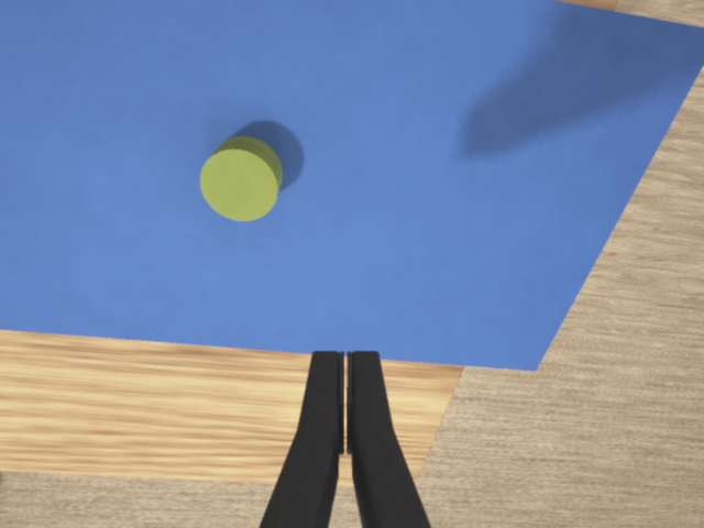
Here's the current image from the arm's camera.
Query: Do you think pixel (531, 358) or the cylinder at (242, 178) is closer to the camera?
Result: cylinder at (242, 178)
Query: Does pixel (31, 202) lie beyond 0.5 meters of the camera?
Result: No.
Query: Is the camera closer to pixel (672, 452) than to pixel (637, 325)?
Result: No.
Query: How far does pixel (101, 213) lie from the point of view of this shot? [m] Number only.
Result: 0.225
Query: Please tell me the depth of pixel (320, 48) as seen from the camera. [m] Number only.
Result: 0.185
